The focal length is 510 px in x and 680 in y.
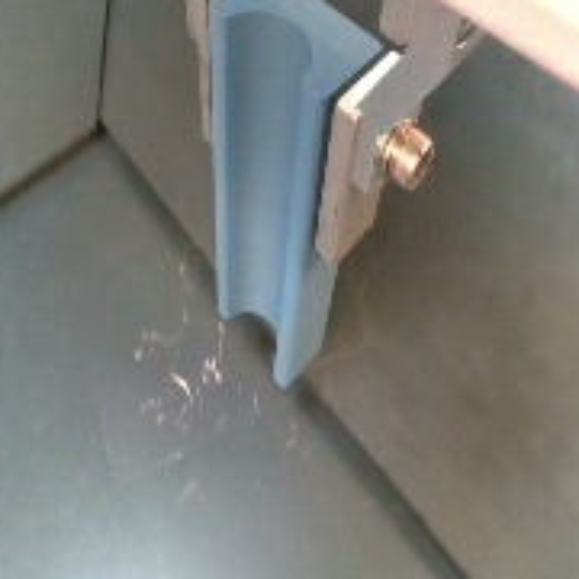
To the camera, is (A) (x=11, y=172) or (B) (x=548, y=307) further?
(A) (x=11, y=172)

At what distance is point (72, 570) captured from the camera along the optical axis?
0.194 meters

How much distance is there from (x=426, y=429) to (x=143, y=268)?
0.149 m

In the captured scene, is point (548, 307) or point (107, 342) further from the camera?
point (107, 342)

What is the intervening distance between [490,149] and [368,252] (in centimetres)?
5.5

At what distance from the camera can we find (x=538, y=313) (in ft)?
0.620

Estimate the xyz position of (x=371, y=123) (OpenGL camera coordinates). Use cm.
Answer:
(1.7, 2.7, -10.9)

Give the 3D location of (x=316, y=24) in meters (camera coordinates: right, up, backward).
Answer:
(0.007, 0.048, -0.122)

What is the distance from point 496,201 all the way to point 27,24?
0.245 m

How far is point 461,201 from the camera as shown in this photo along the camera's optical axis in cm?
20.0

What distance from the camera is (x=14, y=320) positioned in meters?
0.238

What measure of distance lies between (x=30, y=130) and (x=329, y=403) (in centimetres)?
19.6

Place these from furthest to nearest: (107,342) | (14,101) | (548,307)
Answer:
1. (14,101)
2. (107,342)
3. (548,307)

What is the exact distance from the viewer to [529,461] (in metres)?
0.190

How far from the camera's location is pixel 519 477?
0.191m

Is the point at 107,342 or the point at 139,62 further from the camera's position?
the point at 139,62

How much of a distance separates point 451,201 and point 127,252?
0.161 meters

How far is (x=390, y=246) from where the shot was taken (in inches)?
8.33

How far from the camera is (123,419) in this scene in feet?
0.730

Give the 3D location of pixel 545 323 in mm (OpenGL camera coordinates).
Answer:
(92, -9, -188)

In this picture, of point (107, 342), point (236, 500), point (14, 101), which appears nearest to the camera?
point (236, 500)

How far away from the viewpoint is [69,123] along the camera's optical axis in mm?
278

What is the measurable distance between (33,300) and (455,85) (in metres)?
0.209
